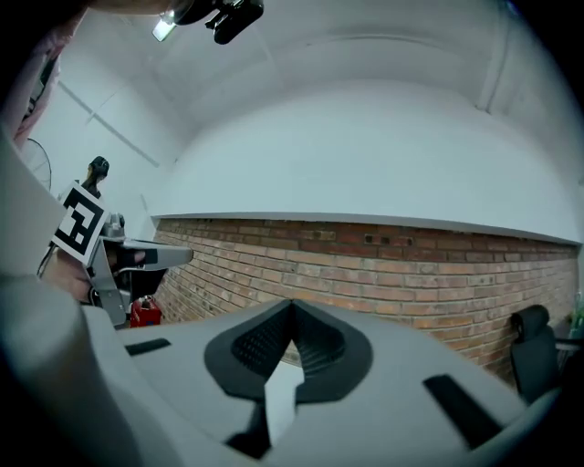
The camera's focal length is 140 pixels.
Operator: Which is the more faraway one, the red brick wall @ [384, 265] or the spot at pixel [201, 224]?
Robot: The spot at pixel [201, 224]
Operator: How far off is the red brick wall @ [384, 265] from the spot at pixel [284, 229]?
Robot: 0.514 metres
Operator: I'd like the distance from the camera to the spot at pixel [330, 108].
Robot: 0.809 metres
Operator: Pick the farther one: the spot at pixel [171, 226] or the spot at pixel [317, 204].
Robot: The spot at pixel [171, 226]
